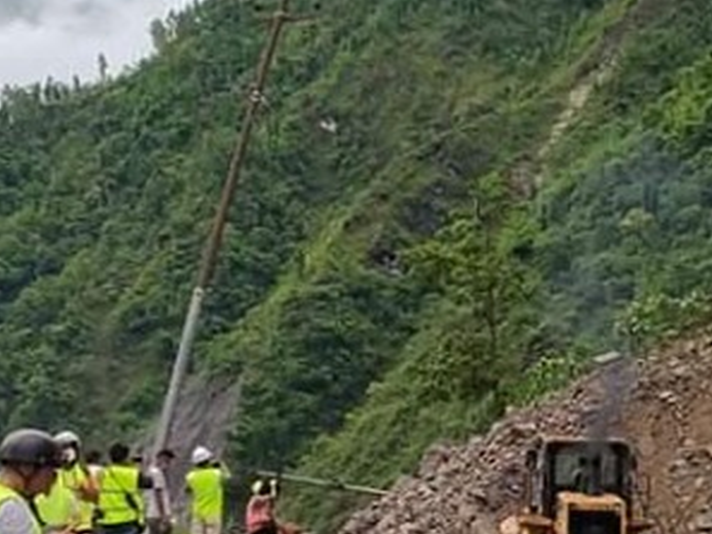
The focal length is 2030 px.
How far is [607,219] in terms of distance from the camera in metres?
78.9

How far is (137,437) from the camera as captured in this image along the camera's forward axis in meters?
79.8

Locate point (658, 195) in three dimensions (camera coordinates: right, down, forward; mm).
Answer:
(11309, -2726, 75924)

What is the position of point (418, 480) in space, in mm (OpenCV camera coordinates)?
(1499, 5171, 49290)

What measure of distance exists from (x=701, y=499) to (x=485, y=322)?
69.4 feet

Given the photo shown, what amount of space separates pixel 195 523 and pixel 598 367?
21824 millimetres

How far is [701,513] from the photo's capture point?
39.2 metres

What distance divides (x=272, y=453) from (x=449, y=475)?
103ft

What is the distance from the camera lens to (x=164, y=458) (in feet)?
84.5

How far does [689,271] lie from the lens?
64.6m

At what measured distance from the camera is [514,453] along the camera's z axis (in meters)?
44.7

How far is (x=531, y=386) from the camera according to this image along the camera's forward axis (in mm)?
57111

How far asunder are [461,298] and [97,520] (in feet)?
142

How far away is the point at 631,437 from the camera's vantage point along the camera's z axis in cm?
4333

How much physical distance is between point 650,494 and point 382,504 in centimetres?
968

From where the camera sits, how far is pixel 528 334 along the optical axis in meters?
65.5

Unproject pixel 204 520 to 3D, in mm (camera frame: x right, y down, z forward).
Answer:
(-2000, 3380, 27260)
